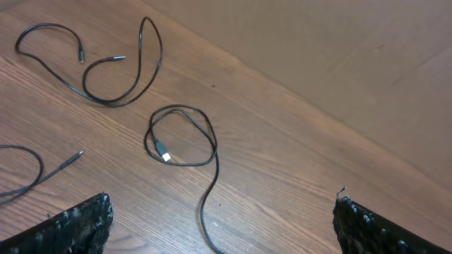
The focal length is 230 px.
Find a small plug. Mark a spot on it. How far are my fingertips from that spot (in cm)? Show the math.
Where the fingertips would meet: at (224, 208), depth: about 9.5 cm
Small plug: at (160, 148), depth: about 46.0 cm
Ahead = object depth - fingertip depth = 46.0 - 9.5 = 36.5 cm
Right of the fingertips: about -13.1 cm
Down from the fingertips: about 0.9 cm
Straight-line distance = sqrt(ahead^2 + right^2 + down^2) = sqrt(36.5^2 + (-13.1)^2 + 0.9^2) = 38.8 cm
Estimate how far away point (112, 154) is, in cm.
42.7
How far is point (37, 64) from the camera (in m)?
0.46
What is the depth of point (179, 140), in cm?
48.9
